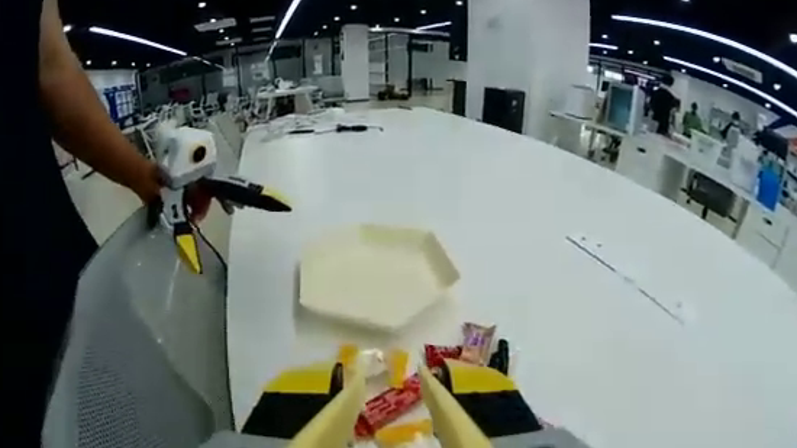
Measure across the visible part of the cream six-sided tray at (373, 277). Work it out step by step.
Real span ~ 20.5 cm
Edges: (300, 269), (452, 285)
Span in the image = sqrt((452 - 300)**2 + (285 - 269)**2) = 153 px
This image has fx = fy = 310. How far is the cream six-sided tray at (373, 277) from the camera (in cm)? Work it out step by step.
Depth = focal length * real span / span in the image = 310 * 20.5 / 153 = 41.5 cm
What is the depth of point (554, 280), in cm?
41.0
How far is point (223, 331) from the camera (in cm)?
34.5
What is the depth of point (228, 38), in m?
4.841
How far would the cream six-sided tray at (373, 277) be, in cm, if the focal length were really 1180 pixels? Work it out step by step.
Depth = focal length * real span / span in the image = 1180 * 20.5 / 153 = 158.1 cm
